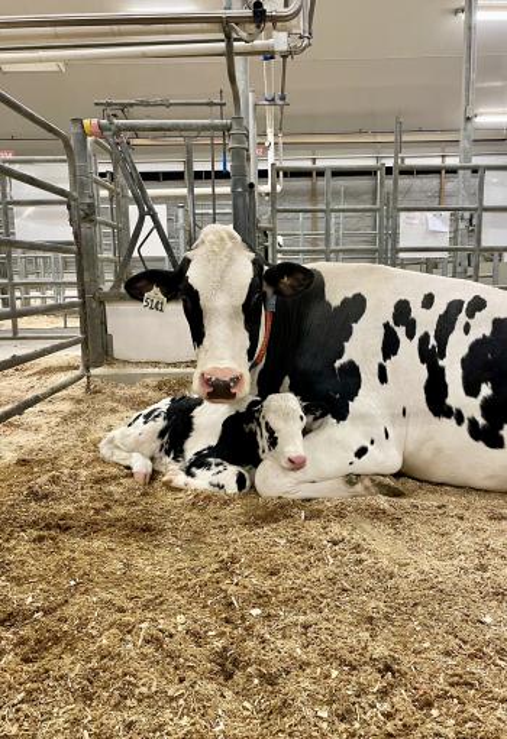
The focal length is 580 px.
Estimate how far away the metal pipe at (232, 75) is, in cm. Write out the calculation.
Edge pixels: (226, 21), (237, 117)
Physical size ≈ 39.3 cm
Size in pixels = √((237 - 226)² + (117 - 21)²) = 97 px
Distance = focal length × physical size / size in pixels = 580 × 39.3 / 97 = 235.0 cm
